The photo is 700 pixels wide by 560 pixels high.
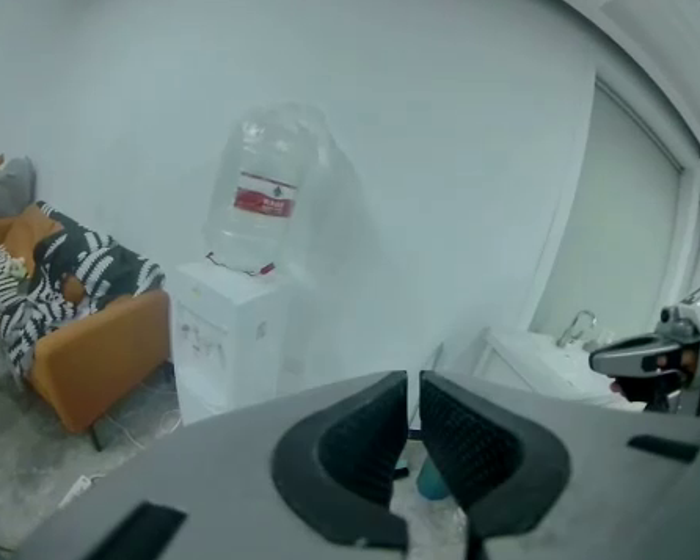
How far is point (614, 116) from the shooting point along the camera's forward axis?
685 mm

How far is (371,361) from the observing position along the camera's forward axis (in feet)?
3.70

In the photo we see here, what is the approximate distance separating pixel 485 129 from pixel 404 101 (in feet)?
1.23

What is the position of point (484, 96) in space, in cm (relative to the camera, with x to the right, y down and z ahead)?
(54.0, -79.4, 71.9)

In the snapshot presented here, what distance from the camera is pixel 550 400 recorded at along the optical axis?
58 mm

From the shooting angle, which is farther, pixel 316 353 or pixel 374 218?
pixel 316 353

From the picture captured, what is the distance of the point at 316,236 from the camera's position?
3.200ft

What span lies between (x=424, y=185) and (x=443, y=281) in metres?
0.42

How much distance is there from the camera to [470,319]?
1.02 m

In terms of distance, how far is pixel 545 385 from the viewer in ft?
2.06

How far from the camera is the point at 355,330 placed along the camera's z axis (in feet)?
3.56

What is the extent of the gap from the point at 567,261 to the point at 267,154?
60.38 inches

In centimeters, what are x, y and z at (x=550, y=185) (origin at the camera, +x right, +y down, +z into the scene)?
(92.3, -43.4, 79.2)

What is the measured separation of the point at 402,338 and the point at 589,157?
4.917 feet

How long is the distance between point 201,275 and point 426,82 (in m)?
1.08

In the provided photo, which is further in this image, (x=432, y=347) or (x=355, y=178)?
(x=432, y=347)

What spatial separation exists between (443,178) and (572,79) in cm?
97.3

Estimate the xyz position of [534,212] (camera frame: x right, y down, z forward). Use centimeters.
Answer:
(83.9, -30.1, 84.1)

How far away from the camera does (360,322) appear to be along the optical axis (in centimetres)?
106.9

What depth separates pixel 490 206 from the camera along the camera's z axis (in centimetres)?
86.0
